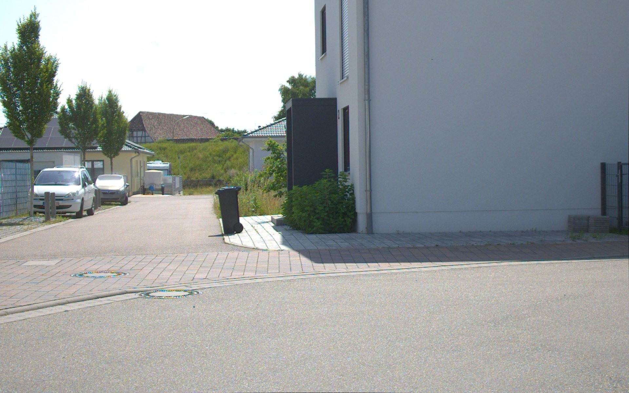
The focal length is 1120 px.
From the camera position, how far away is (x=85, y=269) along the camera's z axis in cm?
1595

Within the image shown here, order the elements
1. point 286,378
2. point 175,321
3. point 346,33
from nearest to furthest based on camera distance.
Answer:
point 286,378, point 175,321, point 346,33

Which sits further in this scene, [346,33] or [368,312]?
[346,33]

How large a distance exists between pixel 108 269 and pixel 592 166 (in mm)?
10227

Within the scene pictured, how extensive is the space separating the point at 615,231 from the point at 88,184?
72.5 ft

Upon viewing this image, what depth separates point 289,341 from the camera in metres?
9.92

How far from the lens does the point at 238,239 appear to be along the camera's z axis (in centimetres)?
2101

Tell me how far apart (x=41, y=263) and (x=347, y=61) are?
391 inches

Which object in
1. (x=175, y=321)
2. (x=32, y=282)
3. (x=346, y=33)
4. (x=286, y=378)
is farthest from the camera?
(x=346, y=33)

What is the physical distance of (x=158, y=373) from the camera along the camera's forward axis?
27.4 feet

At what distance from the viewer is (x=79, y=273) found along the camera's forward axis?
604 inches

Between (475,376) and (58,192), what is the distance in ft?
90.5

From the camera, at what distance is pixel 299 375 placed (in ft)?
27.4

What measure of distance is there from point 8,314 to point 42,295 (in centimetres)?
165

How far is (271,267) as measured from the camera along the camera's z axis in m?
15.9

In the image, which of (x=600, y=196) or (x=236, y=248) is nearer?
(x=236, y=248)

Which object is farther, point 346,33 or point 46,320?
point 346,33

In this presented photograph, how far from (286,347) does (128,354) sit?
53.7 inches

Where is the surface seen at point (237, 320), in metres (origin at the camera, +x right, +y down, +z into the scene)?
(-0.74, 1.26, 11.12)

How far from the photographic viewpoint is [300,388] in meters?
7.78

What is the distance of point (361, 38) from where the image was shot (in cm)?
2227

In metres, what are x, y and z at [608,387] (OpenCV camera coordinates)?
(2.11, 1.39, 8.02)

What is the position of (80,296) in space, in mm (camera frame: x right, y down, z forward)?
(-2650, 1178, 12800)
